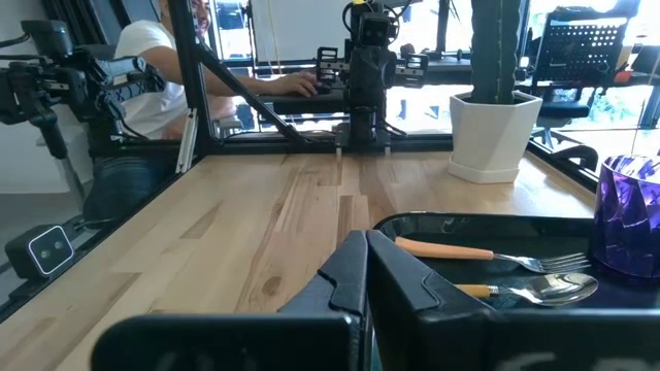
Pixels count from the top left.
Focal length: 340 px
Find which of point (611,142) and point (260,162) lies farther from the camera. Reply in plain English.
I'd go with point (611,142).
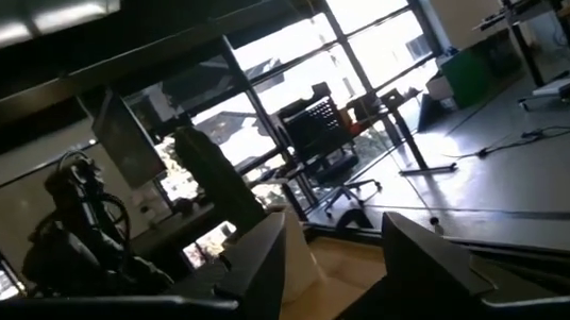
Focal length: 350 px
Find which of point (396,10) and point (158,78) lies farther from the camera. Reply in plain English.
I'd go with point (396,10).
